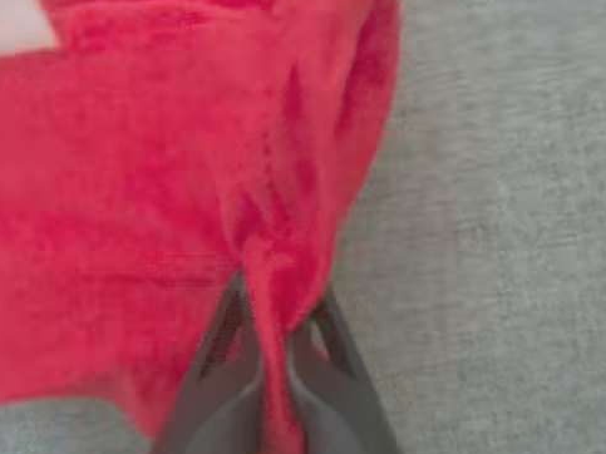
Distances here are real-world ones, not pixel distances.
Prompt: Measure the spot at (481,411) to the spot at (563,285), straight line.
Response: 2.6 centimetres

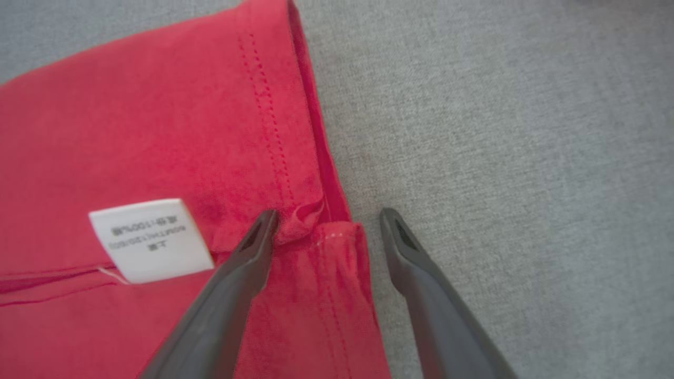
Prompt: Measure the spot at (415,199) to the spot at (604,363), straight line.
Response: 9.3 centimetres

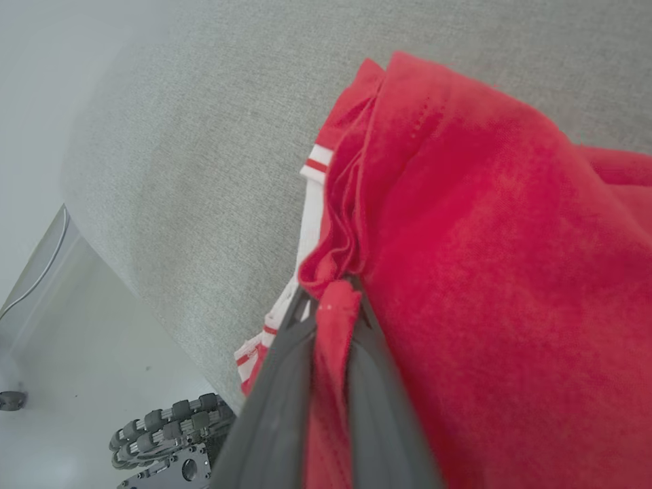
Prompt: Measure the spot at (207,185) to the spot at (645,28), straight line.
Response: 25.3 centimetres

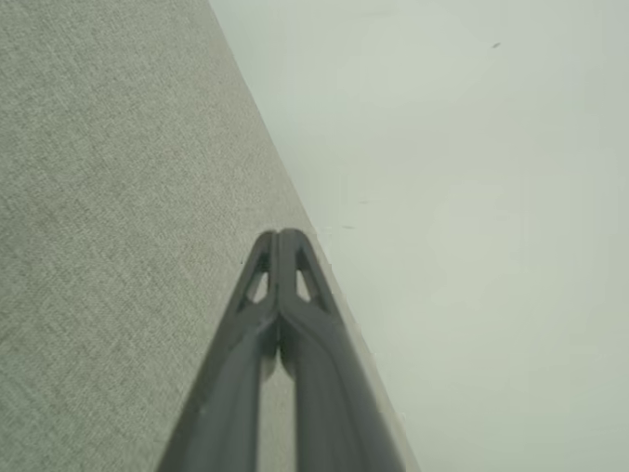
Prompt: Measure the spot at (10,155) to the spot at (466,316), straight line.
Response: 67.2 centimetres

